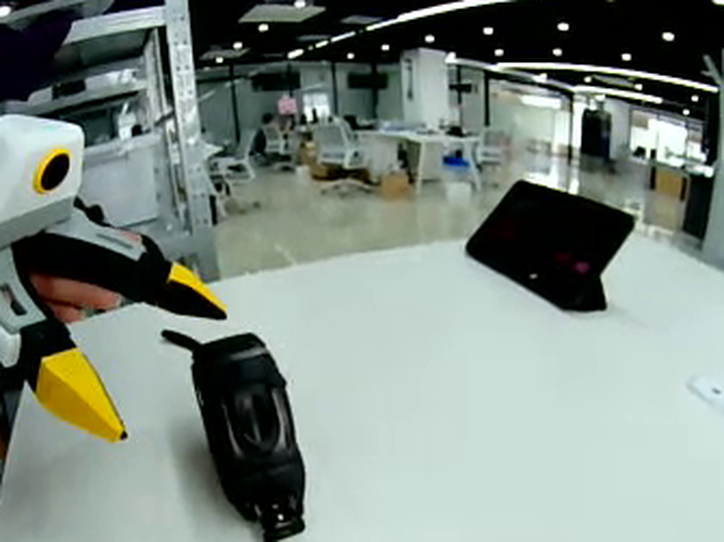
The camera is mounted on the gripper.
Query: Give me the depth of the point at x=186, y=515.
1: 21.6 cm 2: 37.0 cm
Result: 1
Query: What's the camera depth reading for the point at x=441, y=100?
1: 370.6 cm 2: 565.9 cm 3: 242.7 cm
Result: 2
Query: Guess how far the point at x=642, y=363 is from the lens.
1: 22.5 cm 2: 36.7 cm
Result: 2
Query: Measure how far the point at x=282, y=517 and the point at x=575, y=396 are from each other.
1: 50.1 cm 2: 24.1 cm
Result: 2
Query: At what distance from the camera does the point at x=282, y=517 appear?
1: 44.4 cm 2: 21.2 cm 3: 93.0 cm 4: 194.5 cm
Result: 2
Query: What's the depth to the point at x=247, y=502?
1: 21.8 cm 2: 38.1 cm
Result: 1
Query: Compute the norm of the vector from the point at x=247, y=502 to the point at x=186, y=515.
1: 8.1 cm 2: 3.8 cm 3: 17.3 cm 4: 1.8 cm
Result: 2
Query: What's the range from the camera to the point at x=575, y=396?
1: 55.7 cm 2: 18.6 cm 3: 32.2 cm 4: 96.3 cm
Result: 3
